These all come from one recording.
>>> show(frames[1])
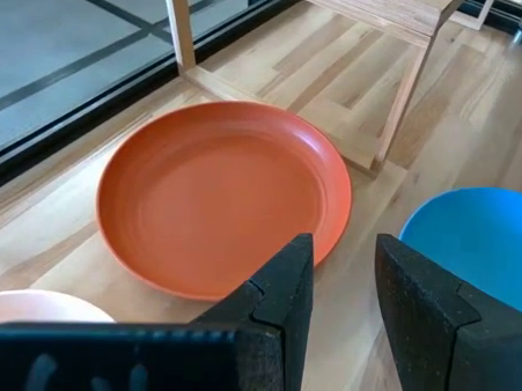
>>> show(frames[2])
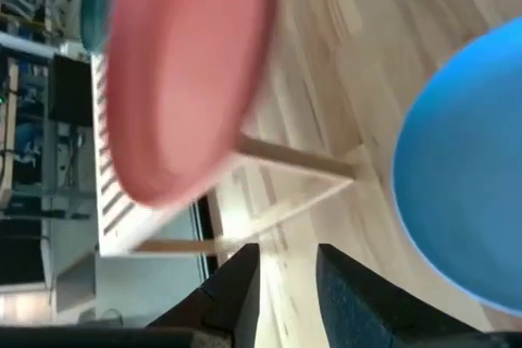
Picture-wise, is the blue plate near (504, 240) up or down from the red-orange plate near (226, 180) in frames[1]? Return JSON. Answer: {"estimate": "down"}
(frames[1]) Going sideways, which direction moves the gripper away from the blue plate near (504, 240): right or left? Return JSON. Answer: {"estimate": "left"}
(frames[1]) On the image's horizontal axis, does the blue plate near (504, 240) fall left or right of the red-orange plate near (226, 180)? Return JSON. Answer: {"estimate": "right"}
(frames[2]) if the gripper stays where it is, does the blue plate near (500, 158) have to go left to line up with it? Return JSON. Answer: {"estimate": true}
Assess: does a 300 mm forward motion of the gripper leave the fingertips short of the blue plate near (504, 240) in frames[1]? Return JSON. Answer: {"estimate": false}
